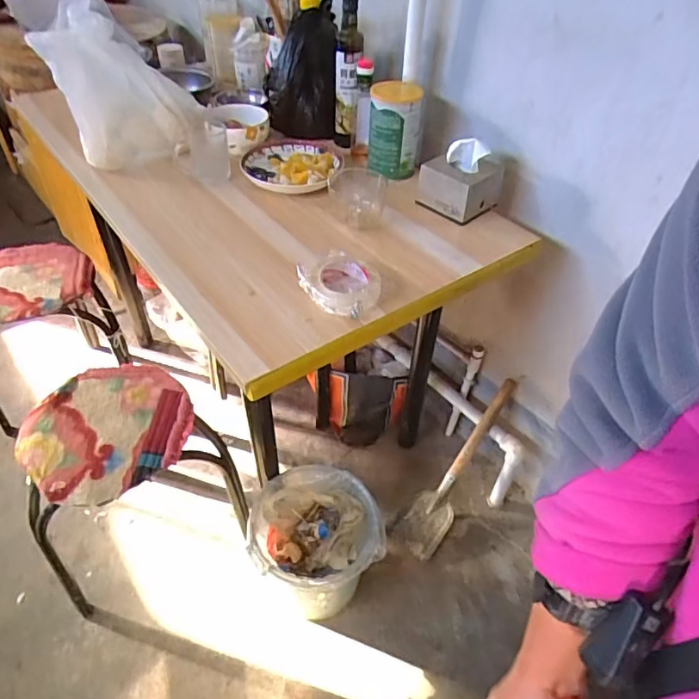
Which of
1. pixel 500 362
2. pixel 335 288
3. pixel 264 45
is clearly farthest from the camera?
pixel 500 362

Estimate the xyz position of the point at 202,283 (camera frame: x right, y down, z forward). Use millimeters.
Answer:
(-216, -97, 794)

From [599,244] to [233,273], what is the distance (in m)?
0.647

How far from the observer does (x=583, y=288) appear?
1014mm

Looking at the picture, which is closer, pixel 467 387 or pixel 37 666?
pixel 37 666

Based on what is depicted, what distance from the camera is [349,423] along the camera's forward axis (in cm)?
142.0

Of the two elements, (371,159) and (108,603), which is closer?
(371,159)

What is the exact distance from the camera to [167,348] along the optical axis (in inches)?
63.77

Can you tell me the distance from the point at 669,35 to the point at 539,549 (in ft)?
2.477

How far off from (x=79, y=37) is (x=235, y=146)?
29.6 centimetres

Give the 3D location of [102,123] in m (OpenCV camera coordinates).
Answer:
(-0.443, -0.404, 0.963)

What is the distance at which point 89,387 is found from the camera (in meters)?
1.008

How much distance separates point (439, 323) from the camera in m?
1.246

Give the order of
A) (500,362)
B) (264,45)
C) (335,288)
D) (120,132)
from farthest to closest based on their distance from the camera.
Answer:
(500,362) → (264,45) → (120,132) → (335,288)

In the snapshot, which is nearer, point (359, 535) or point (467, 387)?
point (359, 535)

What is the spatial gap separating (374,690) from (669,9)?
1.255 meters

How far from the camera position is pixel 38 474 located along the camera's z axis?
0.881 m

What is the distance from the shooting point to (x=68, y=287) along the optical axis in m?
1.186

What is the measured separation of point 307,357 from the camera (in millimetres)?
714

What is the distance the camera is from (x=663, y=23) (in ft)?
2.530

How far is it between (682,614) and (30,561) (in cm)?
124.6

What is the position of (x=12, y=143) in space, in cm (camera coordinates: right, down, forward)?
(-110.3, -67.5, 176.2)

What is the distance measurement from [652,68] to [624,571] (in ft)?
2.415
